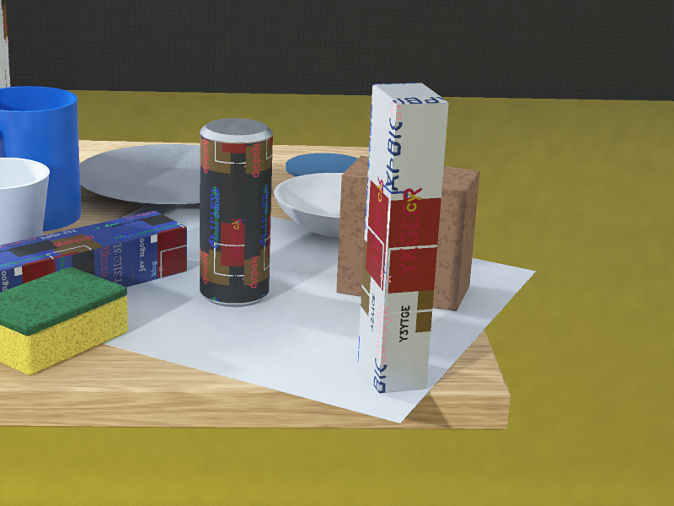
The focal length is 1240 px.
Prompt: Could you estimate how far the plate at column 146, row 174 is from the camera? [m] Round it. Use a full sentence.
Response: Judging by eye, the plate at column 146, row 174 is 1.2 metres from the camera.

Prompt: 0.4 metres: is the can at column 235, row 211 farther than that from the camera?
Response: Yes

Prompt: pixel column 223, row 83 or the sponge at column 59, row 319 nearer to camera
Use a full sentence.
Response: When pixel column 223, row 83 and the sponge at column 59, row 319 are compared by distance to the camera, the closer is the sponge at column 59, row 319.

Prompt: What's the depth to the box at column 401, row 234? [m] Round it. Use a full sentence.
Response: In this image, the depth of the box at column 401, row 234 is roughly 0.8 metres.

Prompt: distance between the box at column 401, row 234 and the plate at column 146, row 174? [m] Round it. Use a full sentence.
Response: The plate at column 146, row 174 lies at a distance from the box at column 401, row 234 of about 0.5 metres.

